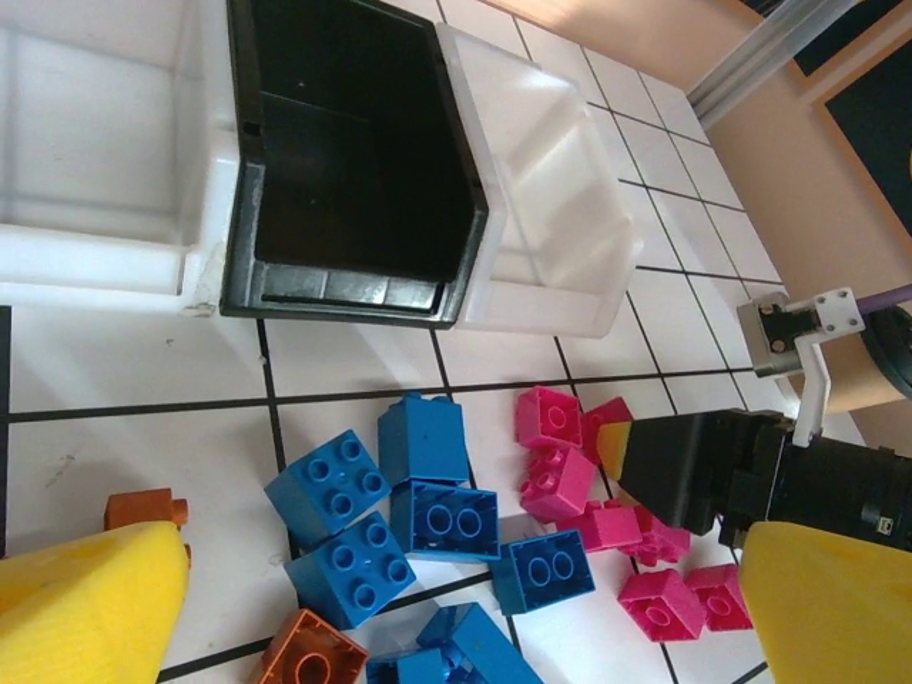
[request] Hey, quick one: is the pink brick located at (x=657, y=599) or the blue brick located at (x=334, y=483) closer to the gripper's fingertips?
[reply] The blue brick.
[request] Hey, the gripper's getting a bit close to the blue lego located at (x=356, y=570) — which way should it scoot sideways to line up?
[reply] Left.
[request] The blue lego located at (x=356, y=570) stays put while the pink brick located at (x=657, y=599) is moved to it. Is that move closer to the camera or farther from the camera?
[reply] Closer.
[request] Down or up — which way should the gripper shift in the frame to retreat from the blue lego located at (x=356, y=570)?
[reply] Up.
